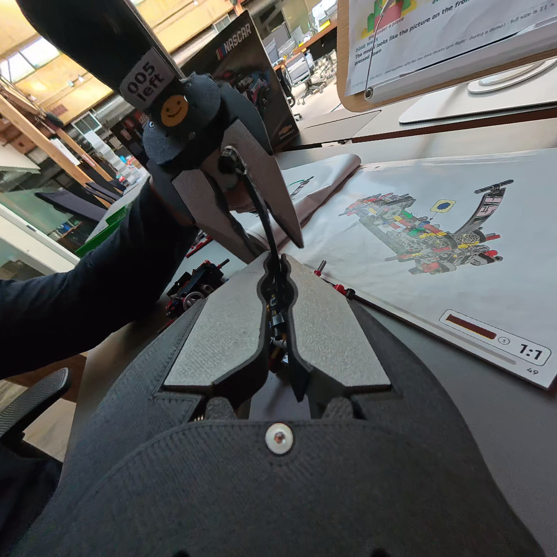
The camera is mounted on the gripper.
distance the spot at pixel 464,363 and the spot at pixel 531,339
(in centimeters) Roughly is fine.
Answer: about 3 cm
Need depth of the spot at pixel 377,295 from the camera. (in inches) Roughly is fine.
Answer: about 7 in
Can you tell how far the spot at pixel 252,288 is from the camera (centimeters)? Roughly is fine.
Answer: about 10 cm
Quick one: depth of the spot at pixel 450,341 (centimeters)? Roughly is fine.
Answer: about 14 cm
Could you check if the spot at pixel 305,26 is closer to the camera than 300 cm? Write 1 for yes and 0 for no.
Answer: 0
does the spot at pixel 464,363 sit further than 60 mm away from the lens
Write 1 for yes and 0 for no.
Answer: 1
